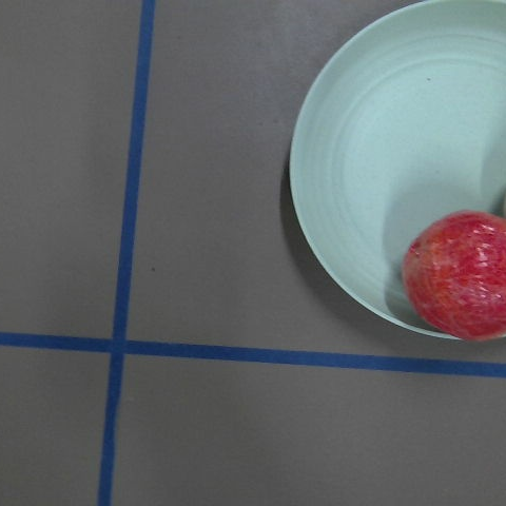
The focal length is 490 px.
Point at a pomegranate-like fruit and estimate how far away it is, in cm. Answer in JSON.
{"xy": [473, 268], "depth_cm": 26.7}
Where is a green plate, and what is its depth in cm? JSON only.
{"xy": [434, 105], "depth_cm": 34.6}
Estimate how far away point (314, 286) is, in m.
0.35
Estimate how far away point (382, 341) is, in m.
0.35
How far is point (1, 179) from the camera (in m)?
0.36
